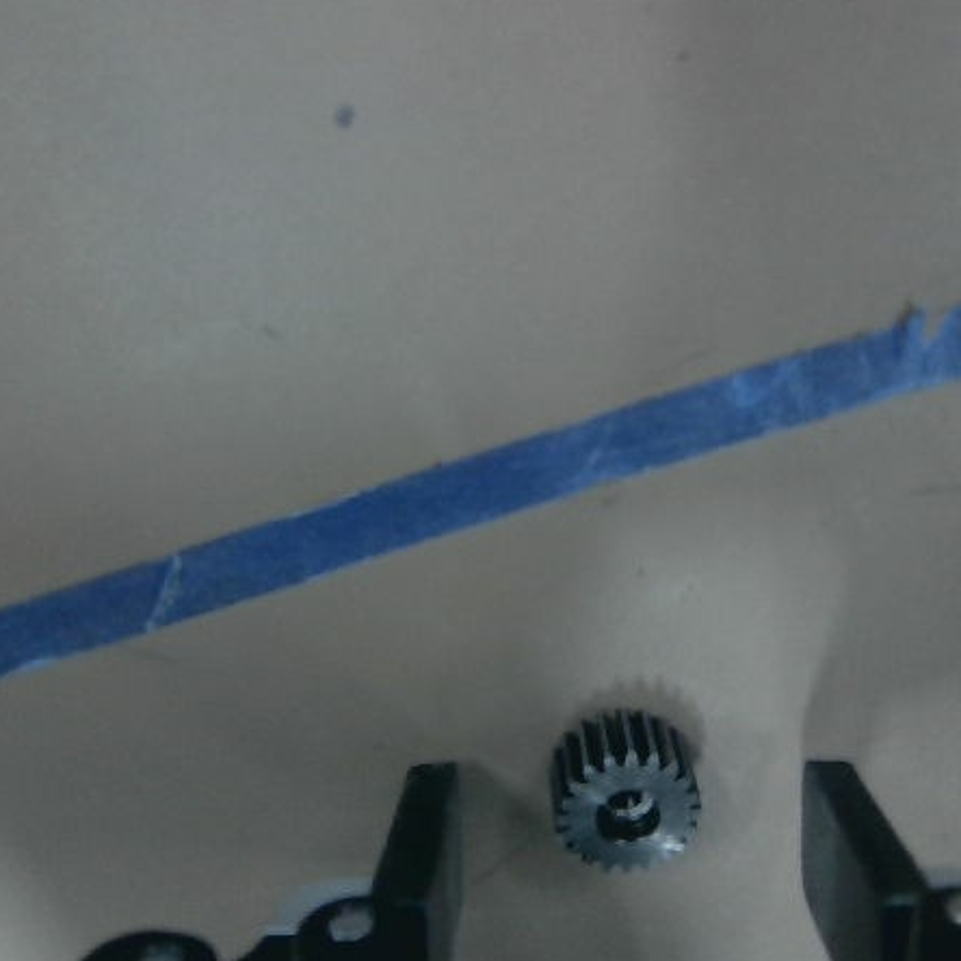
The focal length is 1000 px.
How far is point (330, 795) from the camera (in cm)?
15.4
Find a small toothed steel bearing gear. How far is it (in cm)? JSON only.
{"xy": [624, 793], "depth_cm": 15.1}
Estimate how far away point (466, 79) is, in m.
0.120
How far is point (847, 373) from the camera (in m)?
0.136
